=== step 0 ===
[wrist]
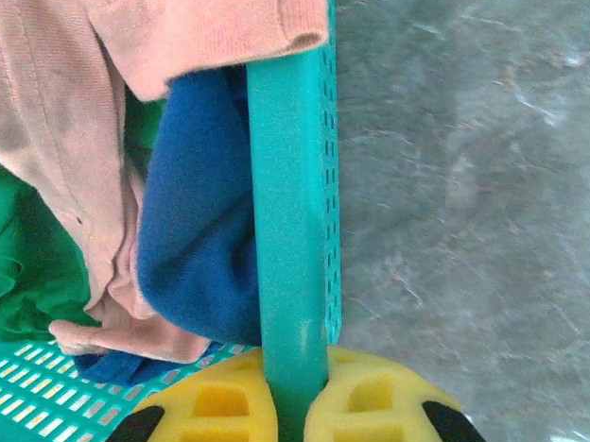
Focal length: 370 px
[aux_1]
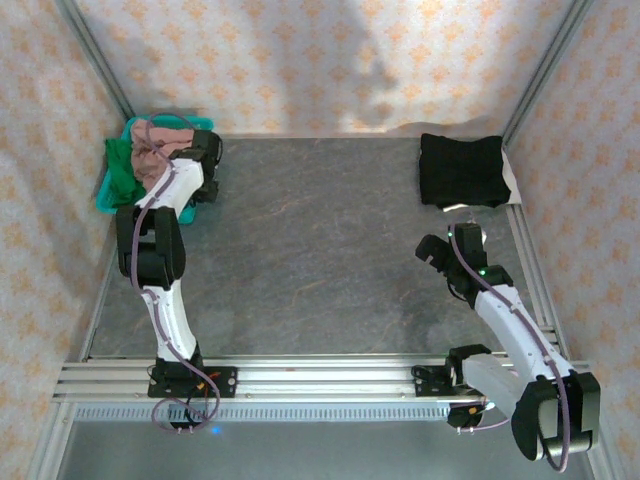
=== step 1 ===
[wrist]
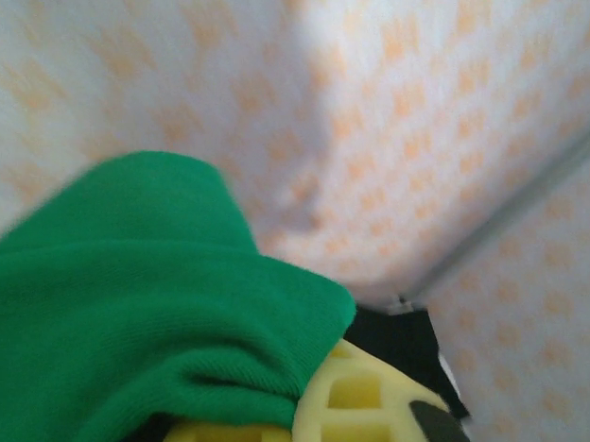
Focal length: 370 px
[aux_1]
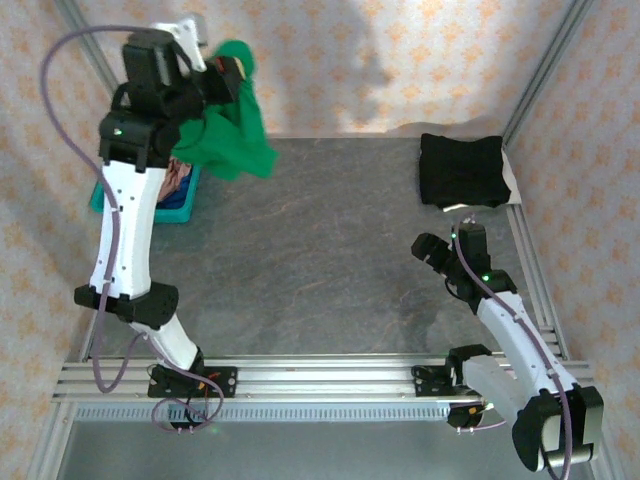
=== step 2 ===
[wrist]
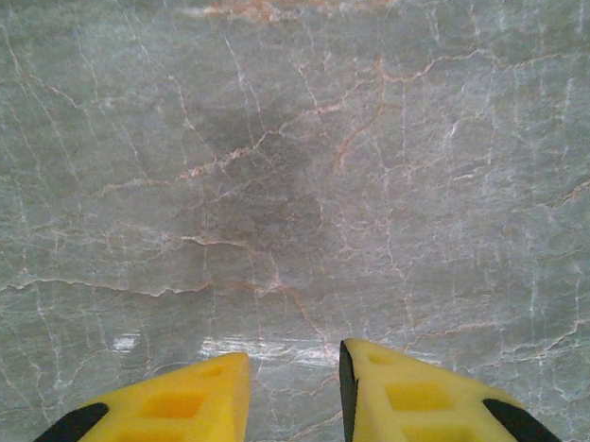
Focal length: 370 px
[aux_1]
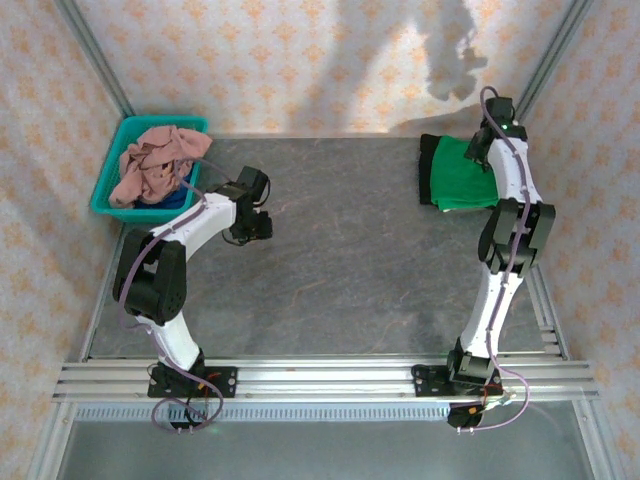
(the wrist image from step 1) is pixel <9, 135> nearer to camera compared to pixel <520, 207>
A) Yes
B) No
A
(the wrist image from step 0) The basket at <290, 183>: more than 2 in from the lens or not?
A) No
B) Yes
B
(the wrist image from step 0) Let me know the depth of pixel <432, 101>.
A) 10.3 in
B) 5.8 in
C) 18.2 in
B
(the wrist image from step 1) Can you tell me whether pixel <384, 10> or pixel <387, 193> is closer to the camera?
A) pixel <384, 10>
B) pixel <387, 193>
A
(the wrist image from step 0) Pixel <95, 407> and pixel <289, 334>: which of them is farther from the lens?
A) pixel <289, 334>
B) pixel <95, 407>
B
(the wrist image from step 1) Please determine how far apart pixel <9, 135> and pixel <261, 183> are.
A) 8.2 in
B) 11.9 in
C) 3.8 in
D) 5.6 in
B
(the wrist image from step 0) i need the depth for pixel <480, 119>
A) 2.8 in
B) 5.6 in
B
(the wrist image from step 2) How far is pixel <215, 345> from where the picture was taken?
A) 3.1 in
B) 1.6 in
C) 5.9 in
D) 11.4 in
C
